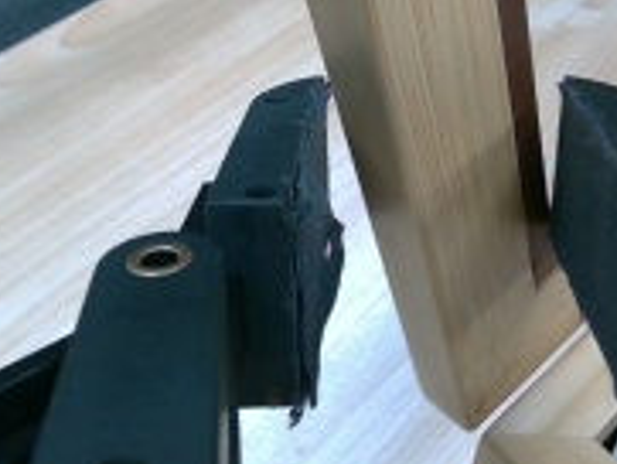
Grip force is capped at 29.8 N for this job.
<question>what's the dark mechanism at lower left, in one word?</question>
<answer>Gripper</answer>
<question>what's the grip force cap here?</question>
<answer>The grip force cap is 29.8 N.</answer>
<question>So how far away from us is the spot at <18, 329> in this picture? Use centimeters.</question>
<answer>about 21.8 cm</answer>
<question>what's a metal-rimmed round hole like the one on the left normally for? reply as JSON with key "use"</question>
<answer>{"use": "taking a pin or fastener"}</answer>
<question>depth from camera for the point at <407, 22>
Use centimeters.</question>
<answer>about 7.3 cm</answer>
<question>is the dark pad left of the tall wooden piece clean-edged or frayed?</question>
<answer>Its edge is frayed.</answer>
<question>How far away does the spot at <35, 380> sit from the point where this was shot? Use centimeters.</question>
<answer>about 7.3 cm</answer>
